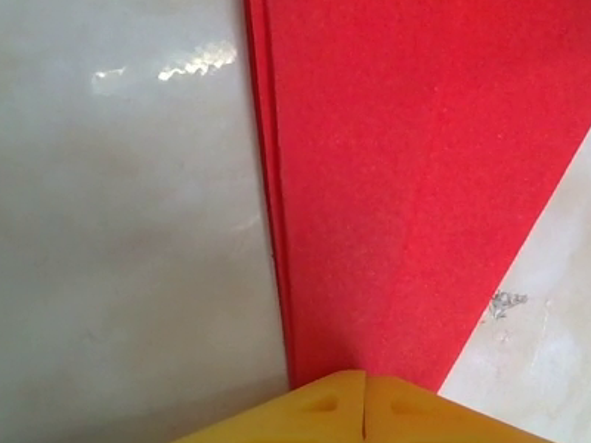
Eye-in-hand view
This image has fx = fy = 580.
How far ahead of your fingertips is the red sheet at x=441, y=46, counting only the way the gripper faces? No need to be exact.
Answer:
1 in.
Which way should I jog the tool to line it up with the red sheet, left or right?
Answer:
Right.
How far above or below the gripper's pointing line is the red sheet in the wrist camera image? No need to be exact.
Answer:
Up 2 in.
